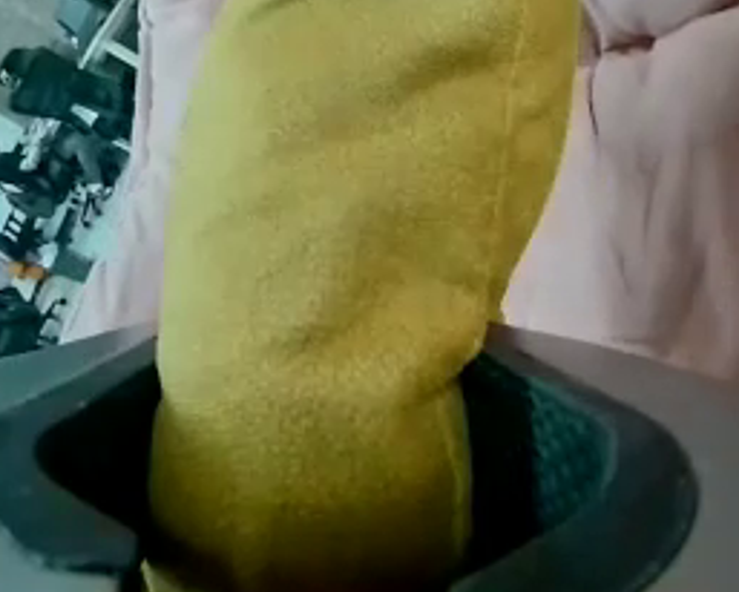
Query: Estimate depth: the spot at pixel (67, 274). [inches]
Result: Maybe 109.0 inches.
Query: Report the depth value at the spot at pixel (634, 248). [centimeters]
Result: About 23.5 centimeters.
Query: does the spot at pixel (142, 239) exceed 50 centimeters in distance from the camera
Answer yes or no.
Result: No
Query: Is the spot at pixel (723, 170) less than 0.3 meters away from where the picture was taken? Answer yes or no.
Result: Yes
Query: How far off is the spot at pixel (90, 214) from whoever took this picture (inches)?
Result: 137.6 inches from the camera.
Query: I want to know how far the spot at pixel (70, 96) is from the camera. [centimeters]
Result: It's about 195.7 centimeters away.
